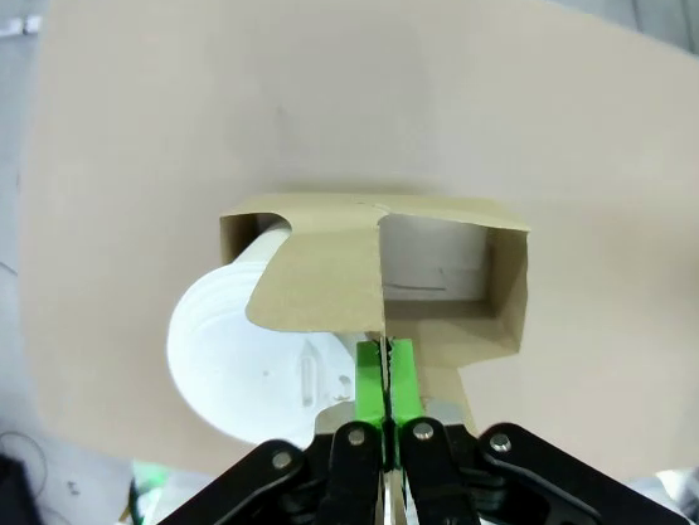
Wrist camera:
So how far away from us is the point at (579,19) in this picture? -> Approximately 16 in
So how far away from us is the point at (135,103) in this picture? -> Approximately 17 in
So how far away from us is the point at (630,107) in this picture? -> Approximately 17 in
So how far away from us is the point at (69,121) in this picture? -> Approximately 17 in
